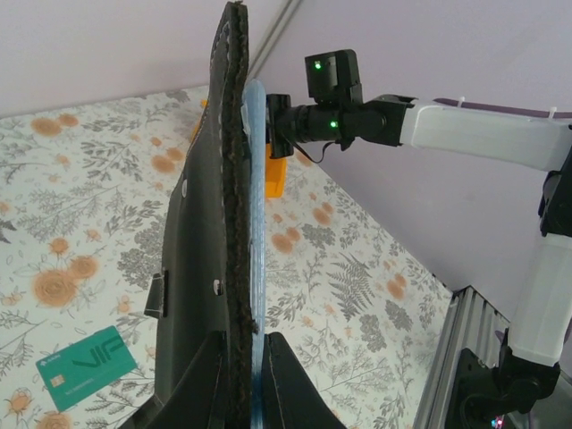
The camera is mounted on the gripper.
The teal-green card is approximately 0.05 meters in width.
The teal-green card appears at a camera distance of 0.39 meters.
